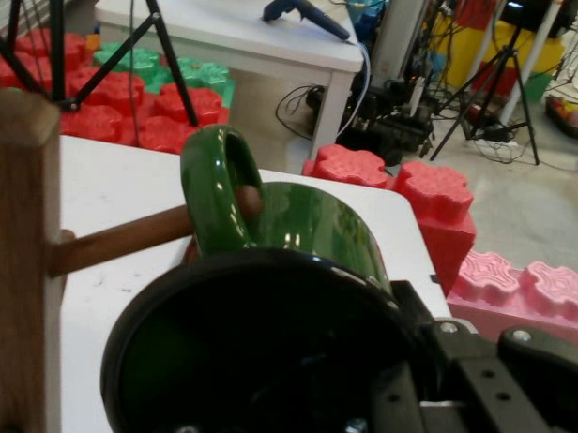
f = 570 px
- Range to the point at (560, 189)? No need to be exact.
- Around 2.3 meters.
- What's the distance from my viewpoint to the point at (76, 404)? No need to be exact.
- Around 0.4 meters.
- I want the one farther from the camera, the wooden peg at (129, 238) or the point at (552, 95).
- The point at (552, 95).
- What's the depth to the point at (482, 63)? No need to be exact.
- Around 3.1 meters.
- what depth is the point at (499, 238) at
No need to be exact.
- Around 1.9 meters.
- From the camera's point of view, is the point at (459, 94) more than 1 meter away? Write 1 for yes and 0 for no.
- 1
